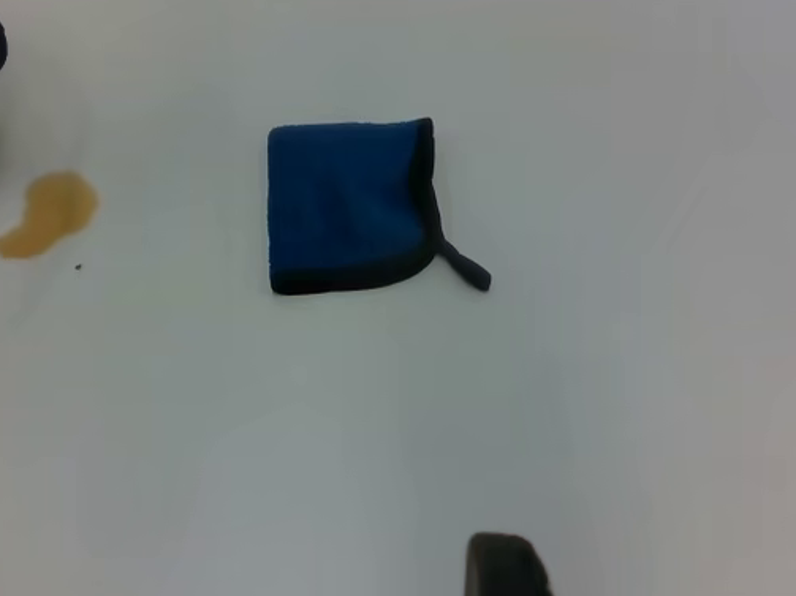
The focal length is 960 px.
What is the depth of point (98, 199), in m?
0.62
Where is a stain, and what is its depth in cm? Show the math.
Location: (62, 203)
Edges: (5, 258), (84, 179)
Span in the image = sqrt((84 - 5)**2 + (258 - 179)**2) = 112 px
Real span ~ 7.4 cm
Depth = focal length * real span / span in the image = 960 * 7.4 / 112 = 63.4 cm
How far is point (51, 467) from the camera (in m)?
0.53
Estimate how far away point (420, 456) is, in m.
0.52
